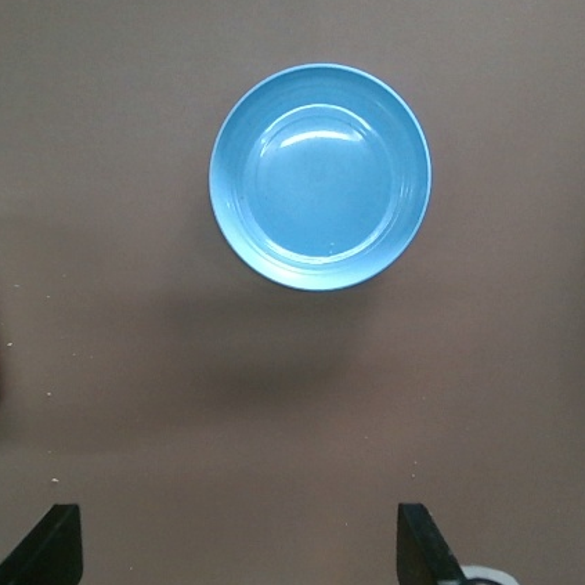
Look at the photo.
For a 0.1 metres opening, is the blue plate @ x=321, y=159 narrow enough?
No.
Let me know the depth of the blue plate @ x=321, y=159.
49.4 centimetres.
